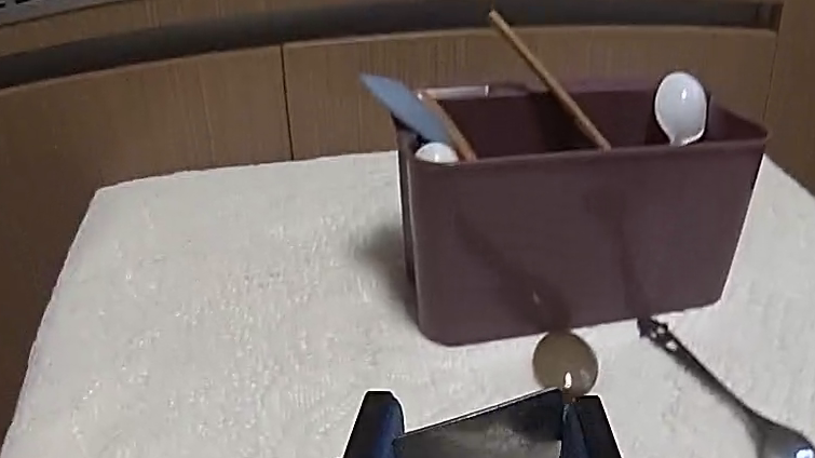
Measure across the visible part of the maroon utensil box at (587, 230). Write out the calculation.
Physical span ≈ 13.2 cm
Edge pixels: (576, 83), (595, 323)
Span in the image = √((595 - 576)² + (323 - 83)²) = 241 px
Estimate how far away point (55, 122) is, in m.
0.448
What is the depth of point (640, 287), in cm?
34.5
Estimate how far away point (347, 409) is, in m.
0.297
